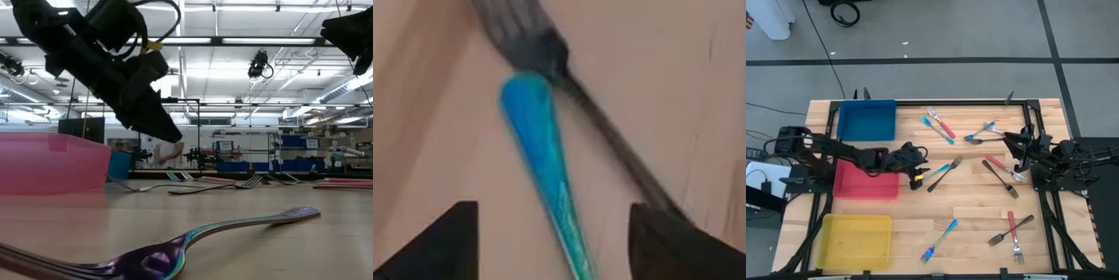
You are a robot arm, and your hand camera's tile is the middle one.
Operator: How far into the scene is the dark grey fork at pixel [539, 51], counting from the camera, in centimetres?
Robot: 22.7
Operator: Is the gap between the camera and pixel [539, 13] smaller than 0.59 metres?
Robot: yes
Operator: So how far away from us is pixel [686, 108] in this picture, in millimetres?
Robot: 221
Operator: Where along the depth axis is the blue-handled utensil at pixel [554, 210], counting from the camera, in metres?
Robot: 0.192
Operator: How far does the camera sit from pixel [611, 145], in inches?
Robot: 8.2
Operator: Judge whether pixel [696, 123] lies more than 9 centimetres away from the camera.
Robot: yes
